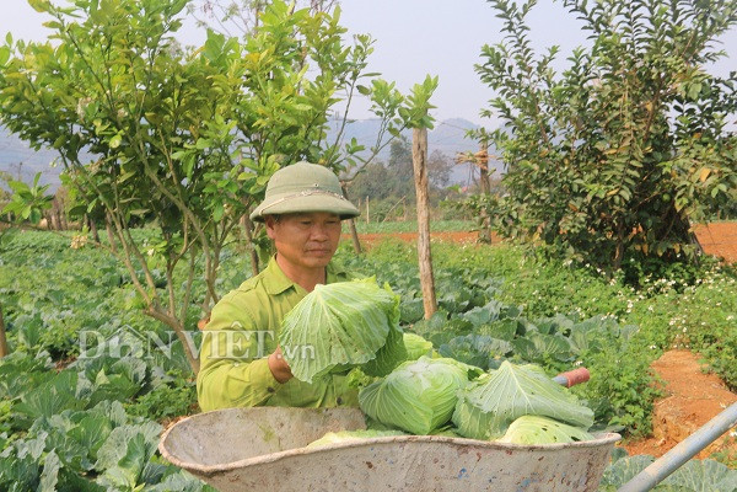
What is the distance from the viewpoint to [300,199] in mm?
2279

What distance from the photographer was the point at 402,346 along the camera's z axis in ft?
6.17

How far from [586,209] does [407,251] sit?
790 centimetres

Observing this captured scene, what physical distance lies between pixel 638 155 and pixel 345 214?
693cm

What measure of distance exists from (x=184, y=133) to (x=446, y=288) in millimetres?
5532

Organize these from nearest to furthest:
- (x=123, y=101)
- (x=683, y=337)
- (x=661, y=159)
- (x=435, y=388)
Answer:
(x=435, y=388), (x=123, y=101), (x=683, y=337), (x=661, y=159)

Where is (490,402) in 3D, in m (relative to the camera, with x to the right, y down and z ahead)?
(0.30, 0.39, 1.69)

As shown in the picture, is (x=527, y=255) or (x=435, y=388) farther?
(x=527, y=255)

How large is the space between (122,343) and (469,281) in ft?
18.1

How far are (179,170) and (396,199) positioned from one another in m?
50.6

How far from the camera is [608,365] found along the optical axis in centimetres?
506

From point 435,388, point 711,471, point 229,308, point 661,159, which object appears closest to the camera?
point 435,388

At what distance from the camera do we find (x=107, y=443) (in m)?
4.30

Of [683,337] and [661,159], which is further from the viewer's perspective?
[661,159]

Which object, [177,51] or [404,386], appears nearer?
[404,386]

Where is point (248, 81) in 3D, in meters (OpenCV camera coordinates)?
(-0.74, -1.01, 4.17)

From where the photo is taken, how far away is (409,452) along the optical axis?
142 centimetres

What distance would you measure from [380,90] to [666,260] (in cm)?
659

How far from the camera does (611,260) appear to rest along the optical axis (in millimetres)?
9414

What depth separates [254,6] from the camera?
9.45 m

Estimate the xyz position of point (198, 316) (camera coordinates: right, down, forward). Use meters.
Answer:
(-2.06, 0.86, 8.24)

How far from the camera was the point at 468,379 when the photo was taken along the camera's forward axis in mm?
1963

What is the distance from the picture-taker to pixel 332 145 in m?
4.56
